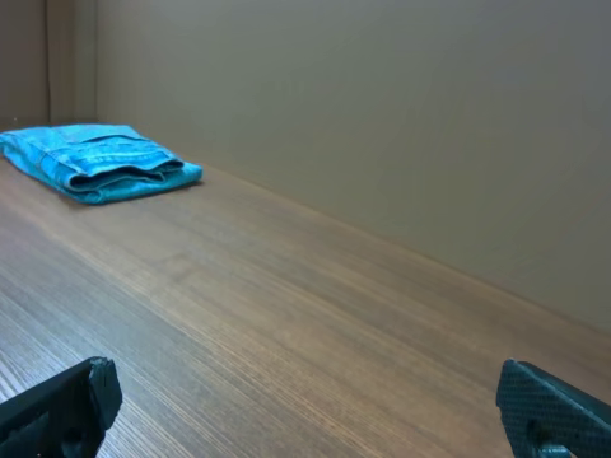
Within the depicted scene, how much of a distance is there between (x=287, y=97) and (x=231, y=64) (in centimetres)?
13.5

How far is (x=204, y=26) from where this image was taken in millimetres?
753

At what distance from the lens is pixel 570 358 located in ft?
1.547

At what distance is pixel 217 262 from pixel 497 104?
1.359 ft

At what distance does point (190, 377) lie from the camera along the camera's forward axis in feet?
1.113

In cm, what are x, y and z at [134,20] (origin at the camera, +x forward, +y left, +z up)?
(84.4, 35.2, 42.8)

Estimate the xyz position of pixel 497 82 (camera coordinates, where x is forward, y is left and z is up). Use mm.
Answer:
(529, -248, 190)

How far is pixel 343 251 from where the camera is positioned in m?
0.604

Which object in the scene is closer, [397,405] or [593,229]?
[397,405]

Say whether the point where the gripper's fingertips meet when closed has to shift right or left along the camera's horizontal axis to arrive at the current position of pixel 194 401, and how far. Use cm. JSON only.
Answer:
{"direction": "left", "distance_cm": 8.7}

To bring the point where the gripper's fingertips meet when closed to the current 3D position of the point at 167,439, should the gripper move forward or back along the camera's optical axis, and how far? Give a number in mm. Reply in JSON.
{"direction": "forward", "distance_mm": 191}

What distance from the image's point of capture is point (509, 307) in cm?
55.1

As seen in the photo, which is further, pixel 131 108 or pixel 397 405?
pixel 131 108

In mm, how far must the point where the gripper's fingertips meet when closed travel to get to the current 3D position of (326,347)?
321

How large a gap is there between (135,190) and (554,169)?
1.919 ft

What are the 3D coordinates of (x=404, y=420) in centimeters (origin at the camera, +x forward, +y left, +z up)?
(34.3, -8.2, -16.0)

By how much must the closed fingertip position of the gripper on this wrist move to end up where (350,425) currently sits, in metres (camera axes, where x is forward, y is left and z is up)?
(0.232, -0.035, -0.122)

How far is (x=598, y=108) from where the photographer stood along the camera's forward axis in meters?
0.479

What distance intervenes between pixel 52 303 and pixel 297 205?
0.425m

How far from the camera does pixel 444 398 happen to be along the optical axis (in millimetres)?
374

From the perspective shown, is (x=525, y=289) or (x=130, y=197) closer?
(x=525, y=289)

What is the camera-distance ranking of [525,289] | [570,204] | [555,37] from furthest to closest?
[525,289] > [570,204] > [555,37]

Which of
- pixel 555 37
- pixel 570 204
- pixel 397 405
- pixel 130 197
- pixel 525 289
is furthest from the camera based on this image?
pixel 130 197

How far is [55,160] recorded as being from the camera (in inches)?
22.97

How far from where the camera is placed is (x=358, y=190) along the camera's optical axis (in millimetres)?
676

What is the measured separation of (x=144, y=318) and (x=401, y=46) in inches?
19.14

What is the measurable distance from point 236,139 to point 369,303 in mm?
441
